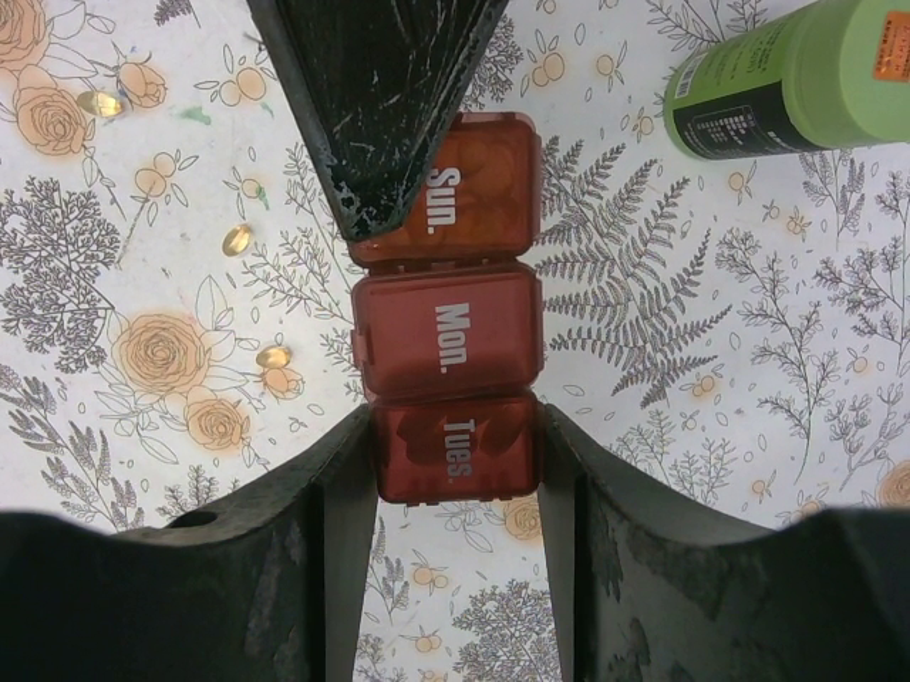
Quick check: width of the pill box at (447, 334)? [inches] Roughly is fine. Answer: approximately 1 in
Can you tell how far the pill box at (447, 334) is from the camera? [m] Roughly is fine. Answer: approximately 0.12 m
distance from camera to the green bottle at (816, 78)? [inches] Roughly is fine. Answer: approximately 7 in
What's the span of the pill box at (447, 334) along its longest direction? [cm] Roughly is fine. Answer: approximately 4 cm
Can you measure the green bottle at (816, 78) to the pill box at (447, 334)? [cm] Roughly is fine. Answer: approximately 15 cm
